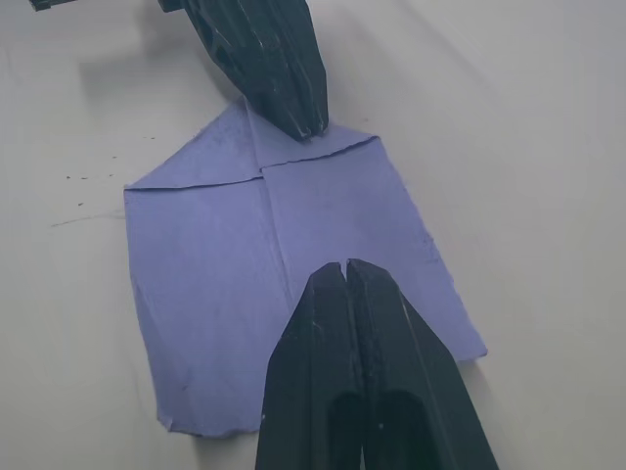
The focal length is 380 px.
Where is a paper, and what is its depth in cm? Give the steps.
Position in the image: (233, 222)
Edges: (136, 302), (415, 210)
Size in the image = √((415 − 136)² + (302 − 210)²) = 294 px
Actual size ≈ 8.4 cm
Distance = focal length × actual size ÷ size in the image = 380 × 8.4 ÷ 294 = 10.9 cm
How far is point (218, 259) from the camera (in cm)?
10.5
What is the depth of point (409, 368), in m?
0.061
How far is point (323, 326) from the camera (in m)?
0.069
